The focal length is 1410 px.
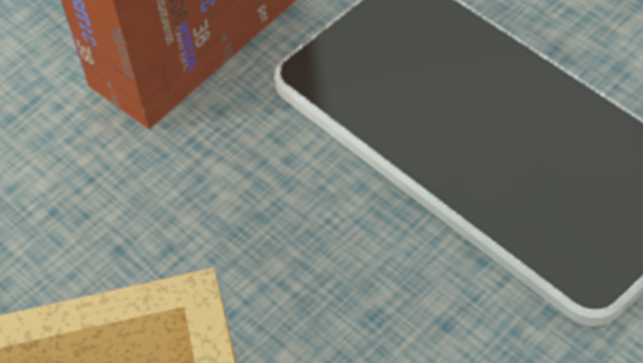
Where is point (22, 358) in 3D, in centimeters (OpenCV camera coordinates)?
(-8.3, 4.9, 38.5)

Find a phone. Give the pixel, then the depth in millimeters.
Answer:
(505, 147), 488 millimeters

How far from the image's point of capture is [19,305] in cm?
47.4

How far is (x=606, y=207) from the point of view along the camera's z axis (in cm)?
47.0

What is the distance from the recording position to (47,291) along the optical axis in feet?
1.562

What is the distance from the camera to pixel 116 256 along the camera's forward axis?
48.2 centimetres

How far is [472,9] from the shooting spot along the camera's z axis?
20.71 inches

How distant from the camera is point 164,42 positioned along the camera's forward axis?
49.1cm

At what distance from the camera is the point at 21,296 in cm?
47.6

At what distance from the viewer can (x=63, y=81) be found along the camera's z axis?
1.741 ft
